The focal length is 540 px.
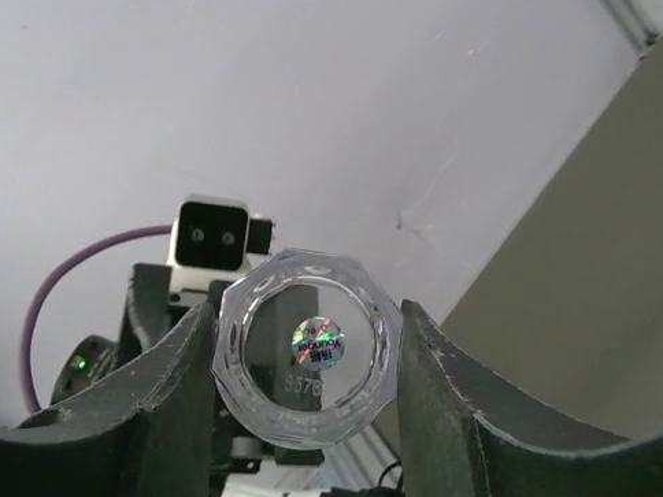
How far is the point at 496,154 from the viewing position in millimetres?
818

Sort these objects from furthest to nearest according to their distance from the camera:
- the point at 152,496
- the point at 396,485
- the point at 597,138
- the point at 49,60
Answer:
the point at 597,138
the point at 396,485
the point at 49,60
the point at 152,496

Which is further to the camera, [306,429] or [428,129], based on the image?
[428,129]

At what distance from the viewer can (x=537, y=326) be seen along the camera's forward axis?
2.122ft

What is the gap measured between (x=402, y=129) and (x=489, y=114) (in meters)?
0.14

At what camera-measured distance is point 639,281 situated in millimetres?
579

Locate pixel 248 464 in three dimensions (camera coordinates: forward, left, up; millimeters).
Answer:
(258, 40, -104)

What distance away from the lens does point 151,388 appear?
8.8 cm

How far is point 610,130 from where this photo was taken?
2.484 feet

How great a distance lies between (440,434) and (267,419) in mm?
61

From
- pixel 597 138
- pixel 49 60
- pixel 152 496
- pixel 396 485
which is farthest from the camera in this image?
pixel 597 138

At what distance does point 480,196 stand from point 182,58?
0.47 meters

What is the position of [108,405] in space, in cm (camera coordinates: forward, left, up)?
(8.0, 3.3, -2.4)

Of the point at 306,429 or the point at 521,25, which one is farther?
the point at 521,25

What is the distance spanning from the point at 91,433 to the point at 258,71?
2.202 feet

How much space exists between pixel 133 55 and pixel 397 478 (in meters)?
0.61

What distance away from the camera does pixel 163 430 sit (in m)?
0.08

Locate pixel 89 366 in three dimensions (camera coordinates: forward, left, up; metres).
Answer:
(0.326, 0.148, -0.072)

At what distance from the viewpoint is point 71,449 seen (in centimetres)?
5.3

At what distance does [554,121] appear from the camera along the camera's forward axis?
32.83 inches

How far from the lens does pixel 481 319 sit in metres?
0.73

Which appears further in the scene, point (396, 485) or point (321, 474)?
point (321, 474)

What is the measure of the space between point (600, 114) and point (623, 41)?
0.15 m
